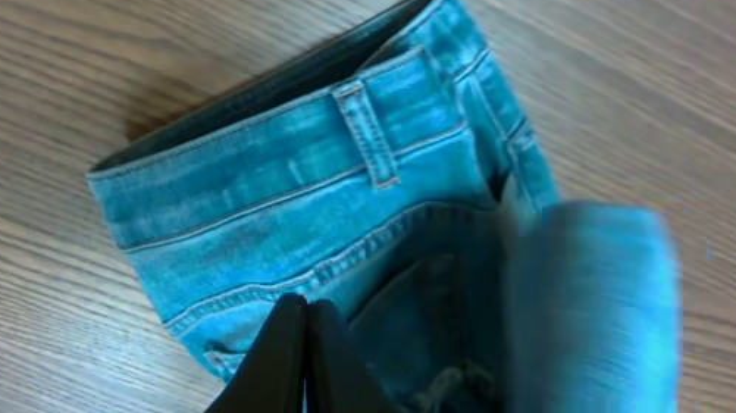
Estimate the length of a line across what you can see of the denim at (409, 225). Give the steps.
Real size ≈ 21.0 cm
Opposite edges: (184, 344), (542, 156)
Apparent size = √((542 - 184)² + (344 - 156)²) = 404 px
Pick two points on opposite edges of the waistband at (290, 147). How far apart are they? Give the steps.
Real size ≈ 20.1 cm
Opposite edges: (116, 239), (485, 47)
Apparent size = √((485 - 116)² + (239 - 47)²) = 416 px
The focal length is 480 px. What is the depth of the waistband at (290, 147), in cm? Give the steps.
Depth = focal length × real size / apparent size = 480 × 20.1 / 416 = 23.2 cm
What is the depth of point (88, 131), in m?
0.25
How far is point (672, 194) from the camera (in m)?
0.29
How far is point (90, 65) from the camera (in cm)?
23.9
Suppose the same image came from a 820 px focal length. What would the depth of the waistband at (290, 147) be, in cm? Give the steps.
Depth = focal length × real size / apparent size = 820 × 20.1 / 416 = 39.6 cm
